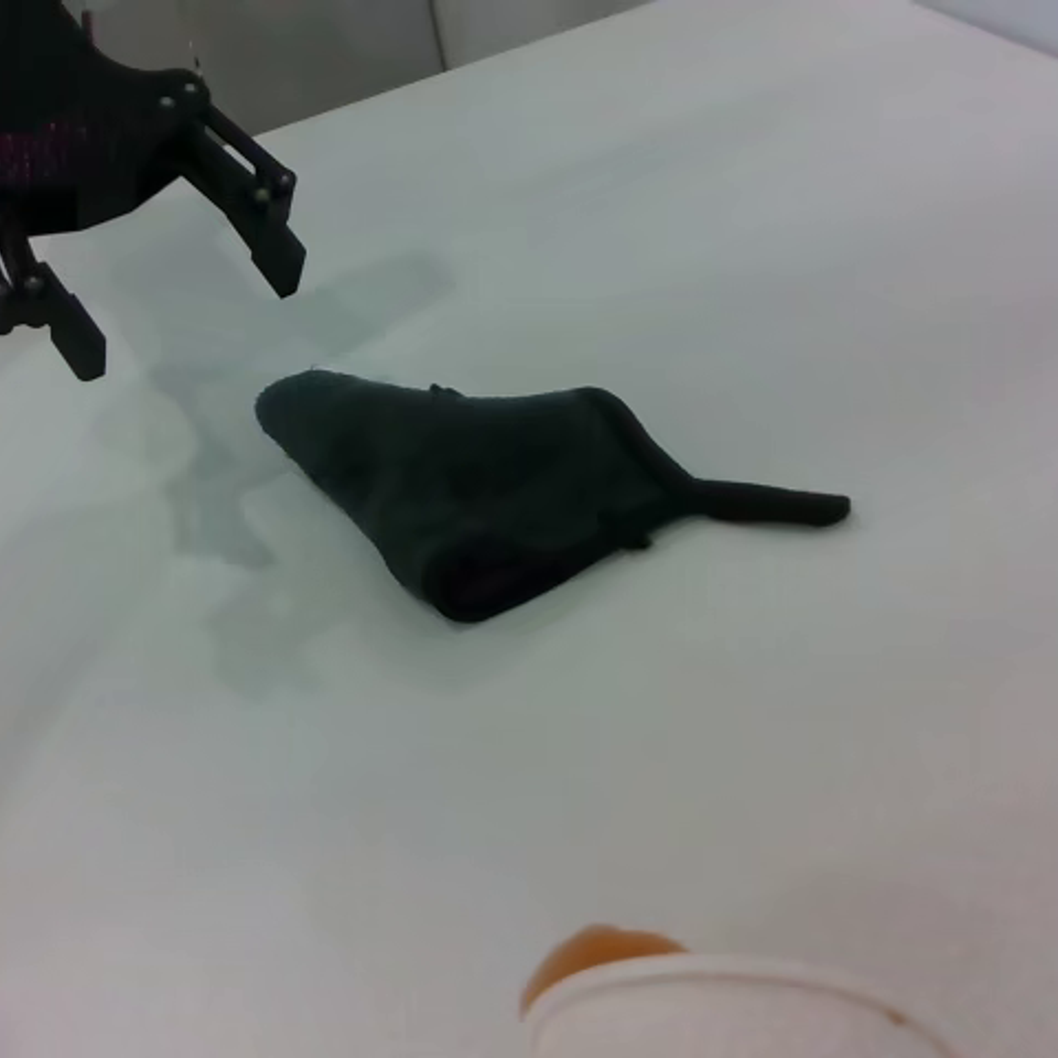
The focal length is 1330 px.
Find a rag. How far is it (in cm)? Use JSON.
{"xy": [508, 488], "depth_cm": 39.5}
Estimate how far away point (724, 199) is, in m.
0.55
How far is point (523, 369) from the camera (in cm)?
48.4
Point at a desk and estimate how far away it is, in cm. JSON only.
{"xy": [915, 265], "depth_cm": 48.1}
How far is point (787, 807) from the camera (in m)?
0.32
